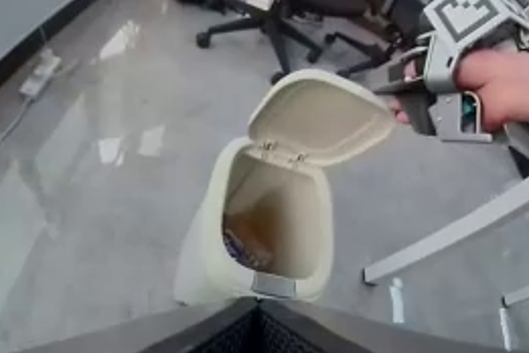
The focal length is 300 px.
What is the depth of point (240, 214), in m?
0.723
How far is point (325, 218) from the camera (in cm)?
50.4
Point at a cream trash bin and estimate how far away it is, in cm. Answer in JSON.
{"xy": [256, 187], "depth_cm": 63.9}
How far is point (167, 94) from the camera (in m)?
1.054
